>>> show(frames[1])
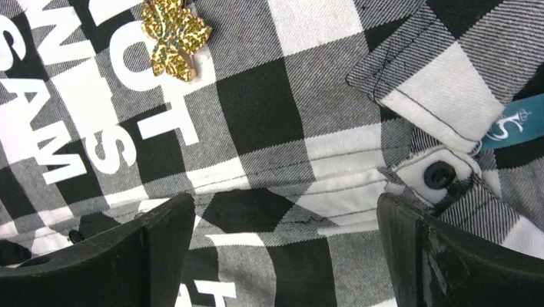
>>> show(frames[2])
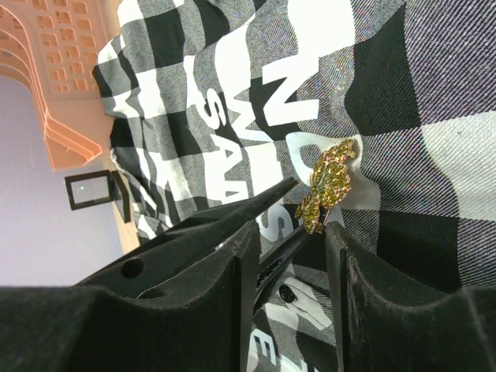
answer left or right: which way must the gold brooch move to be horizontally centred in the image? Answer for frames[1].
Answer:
right
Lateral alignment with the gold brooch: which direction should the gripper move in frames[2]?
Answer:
right
